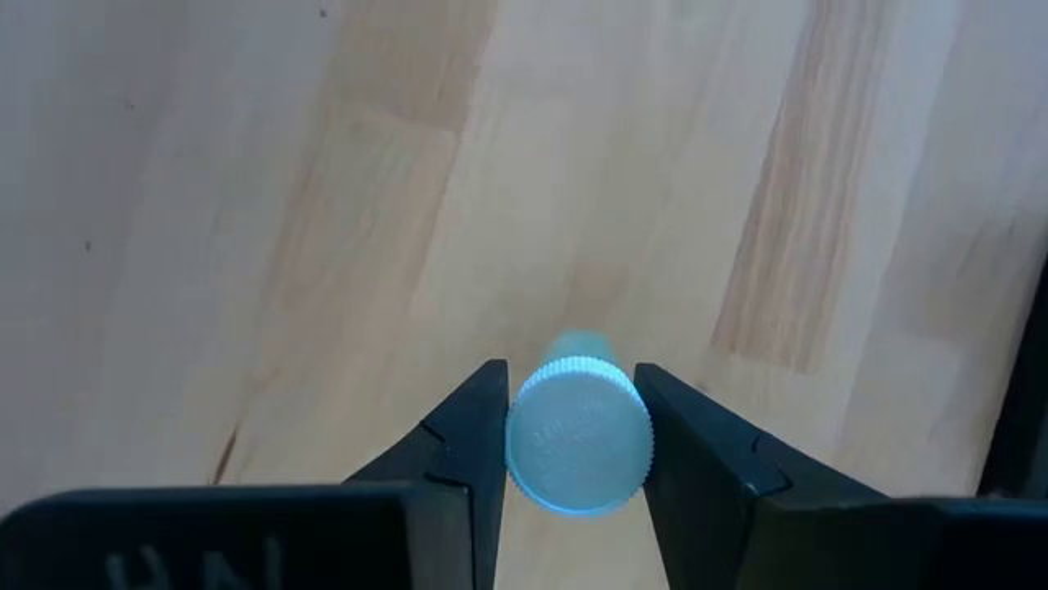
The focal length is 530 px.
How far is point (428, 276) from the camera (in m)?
0.166
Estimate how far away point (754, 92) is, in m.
0.165
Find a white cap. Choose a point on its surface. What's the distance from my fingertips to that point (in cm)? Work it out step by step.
Where the fingertips would meet: at (578, 392), depth ≈ 11.0 cm
White cap: at (580, 441), depth ≈ 8.6 cm
Ahead = object depth - fingertip depth = 8.6 - 11.0 = -2.4 cm
Right of the fingertips ≈ -0.2 cm
Down from the fingertips ≈ 0.4 cm
Total distance = sqrt(ahead^2 + right^2 + down^2) = sqrt((-2.4)^2 + (-0.2)^2 + 0.4^2) = 2.4 cm
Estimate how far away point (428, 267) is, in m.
0.166
